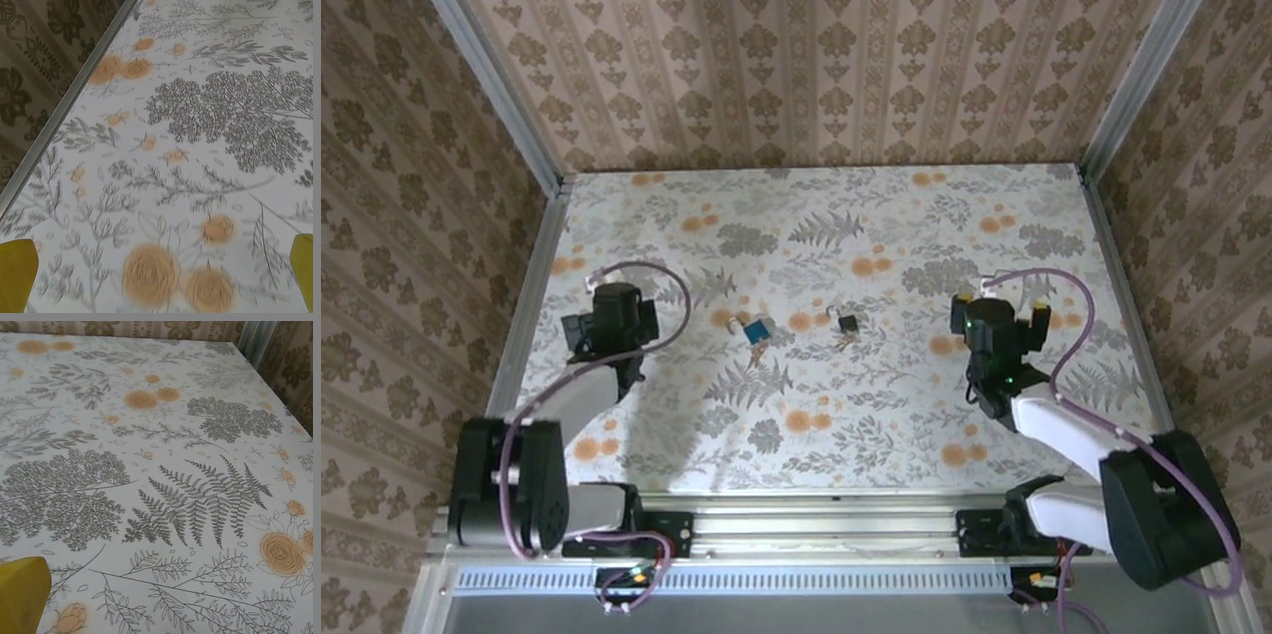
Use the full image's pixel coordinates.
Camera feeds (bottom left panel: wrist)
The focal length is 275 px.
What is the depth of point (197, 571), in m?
0.22
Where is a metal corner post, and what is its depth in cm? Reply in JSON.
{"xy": [262, 325], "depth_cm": 50.5}
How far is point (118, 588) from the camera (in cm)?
19.8
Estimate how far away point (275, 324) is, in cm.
49.5
